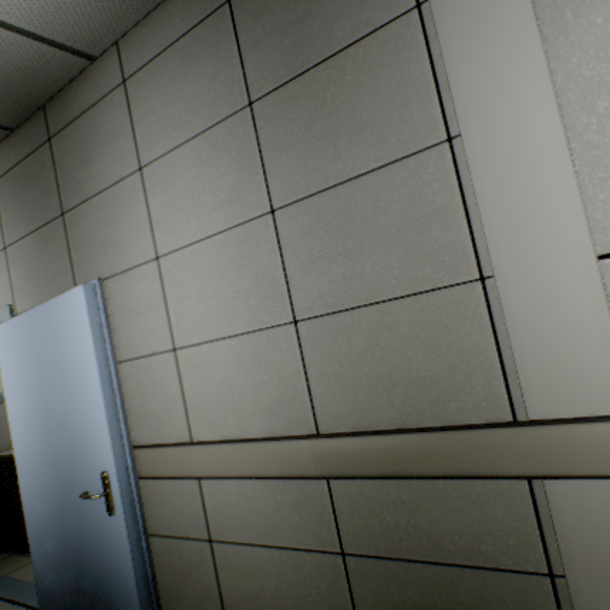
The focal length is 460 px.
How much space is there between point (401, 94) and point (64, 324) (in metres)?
2.17

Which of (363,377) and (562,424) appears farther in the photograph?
(363,377)

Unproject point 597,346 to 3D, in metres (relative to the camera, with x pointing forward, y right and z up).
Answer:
(1.25, 0.86, -0.12)

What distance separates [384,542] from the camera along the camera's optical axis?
5.84ft

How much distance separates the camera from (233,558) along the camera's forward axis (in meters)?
2.31

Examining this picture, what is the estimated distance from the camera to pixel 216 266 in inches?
87.2

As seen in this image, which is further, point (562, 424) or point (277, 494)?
point (277, 494)

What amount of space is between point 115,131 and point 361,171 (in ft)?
5.26

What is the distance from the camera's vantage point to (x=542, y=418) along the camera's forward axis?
136 centimetres

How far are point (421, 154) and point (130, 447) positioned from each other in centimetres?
202

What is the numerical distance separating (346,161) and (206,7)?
109cm

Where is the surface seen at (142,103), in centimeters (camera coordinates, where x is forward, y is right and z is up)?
(245, -83, 106)

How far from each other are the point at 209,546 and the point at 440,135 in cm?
222

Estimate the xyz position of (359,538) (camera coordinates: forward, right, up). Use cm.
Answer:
(185, 23, -94)

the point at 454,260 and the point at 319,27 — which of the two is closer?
the point at 454,260

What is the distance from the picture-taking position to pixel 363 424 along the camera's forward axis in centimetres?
179

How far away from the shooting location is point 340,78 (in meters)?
1.72

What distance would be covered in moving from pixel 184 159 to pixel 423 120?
1.25m

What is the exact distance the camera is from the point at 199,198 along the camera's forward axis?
2.25 meters

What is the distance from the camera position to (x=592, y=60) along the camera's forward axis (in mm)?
1215

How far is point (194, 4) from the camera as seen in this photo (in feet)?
7.10

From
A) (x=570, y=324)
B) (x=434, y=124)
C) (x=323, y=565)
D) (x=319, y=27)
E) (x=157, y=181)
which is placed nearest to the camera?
(x=570, y=324)

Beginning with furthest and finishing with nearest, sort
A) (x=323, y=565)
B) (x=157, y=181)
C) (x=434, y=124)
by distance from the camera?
(x=157, y=181) > (x=323, y=565) > (x=434, y=124)
